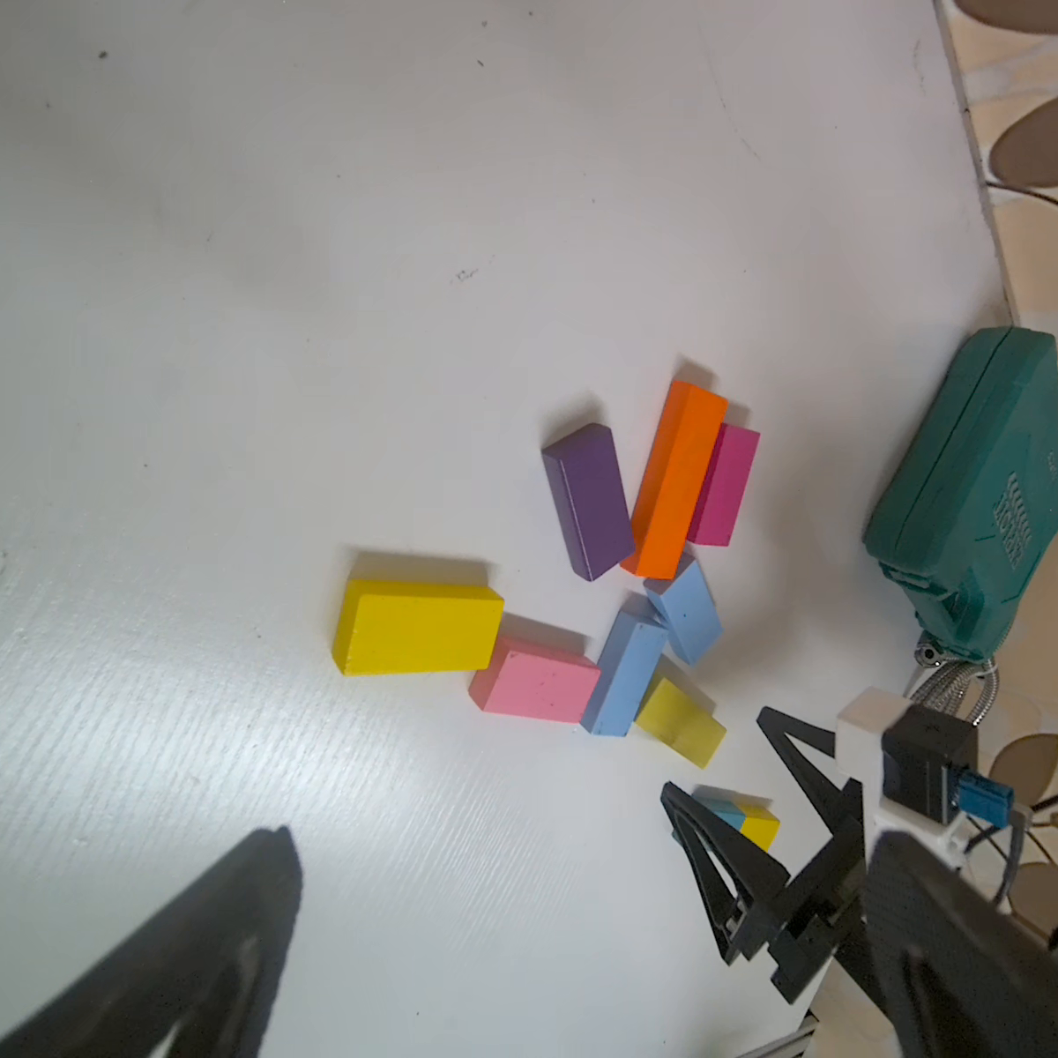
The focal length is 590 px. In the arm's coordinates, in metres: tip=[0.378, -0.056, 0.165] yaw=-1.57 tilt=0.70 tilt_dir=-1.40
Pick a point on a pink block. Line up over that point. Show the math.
Pink block: pixel (540, 681)
Spot straight below the gripper: (307, 559)
Error right in the picture ≈ 0.084 m
Error up in the picture ≈ -0.074 m
Picture right, in the arm's axes = (cos(yaw), sin(yaw)) = (cos(-1.57), sin(-1.57)) = (0.001, -1.000)
Picture up, in the arm's axes = (-sin(yaw), cos(yaw)) = (1.000, 0.001)
Move = error right × picture right + error up × picture up = 0.084 × (0.001, -1.000) + (-0.074) × (1.000, 0.001) = (-0.074, -0.084) m
Target = tip + move = (0.378, -0.056) + (-0.074, -0.084) = (0.304, -0.140) m
Length of the move = √((-0.074)² + (-0.084)²) = 0.112 m
Already lined up (within 0.02 m)? 0.112 ≥ 0.02, so no
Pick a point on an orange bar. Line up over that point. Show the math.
Orange bar: pixel (693, 413)
Spot straight below the gripper: (307, 559)
Error right in the picture ≈ 0.170 m
Error up in the picture ≈ 0.030 m
Picture right, in the arm's axes = (cos(yaw), sin(yaw)) = (cos(-1.57), sin(-1.57)) = (0.001, -1.000)
Picture up, in the arm's axes = (-sin(yaw), cos(yaw)) = (1.000, 0.001)
Move = error right × picture right + error up × picture up = 0.170 × (0.001, -1.000) + 0.030 × (1.000, 0.001) = (0.030, -0.170) m
Target = tip + move = (0.378, -0.056) + (0.030, -0.170) = (0.408, -0.226) m
Length of the move = √(0.030² + (-0.170)²) = 0.173 m
Already lined up (within 0.02 m)? 0.173 ≥ 0.02, so no
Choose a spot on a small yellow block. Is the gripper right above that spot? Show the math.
Small yellow block: pixel (405, 626)
Spot straight below the gripper: (307, 559)
Error right in the picture ≈ 0.026 m
Error up in the picture ≈ -0.027 m
Picture right, in the arm's axes = (cos(yaw), sin(yaw)) = (cos(-1.57), sin(-1.57)) = (0.001, -1.000)
Picture up, in the arm's axes = (-sin(yaw), cos(yaw)) = (1.000, 0.001)
Move = error right × picture right + error up × picture up = 0.026 × (0.001, -1.000) + (-0.027) × (1.000, 0.001) = (-0.027, -0.026) m
Target = tip + move = (0.378, -0.056) + (-0.027, -0.026) = (0.351, -0.082) m
Length of the move = √((-0.027)² + (-0.026)²) = 0.037 m
Lined up (within 0.02 m)? 0.037 ≥ 0.02, so no
